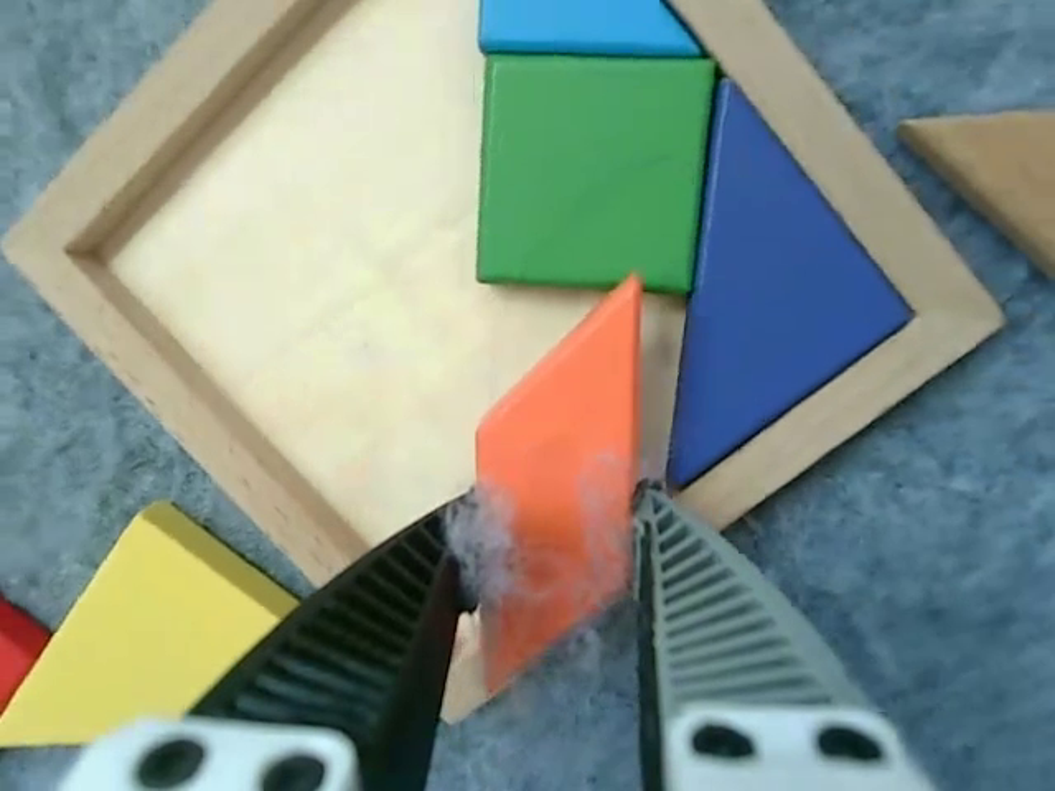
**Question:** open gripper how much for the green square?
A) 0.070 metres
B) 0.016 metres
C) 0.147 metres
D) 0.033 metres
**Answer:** D

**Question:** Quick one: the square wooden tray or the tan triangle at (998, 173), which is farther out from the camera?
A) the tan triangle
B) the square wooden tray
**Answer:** B

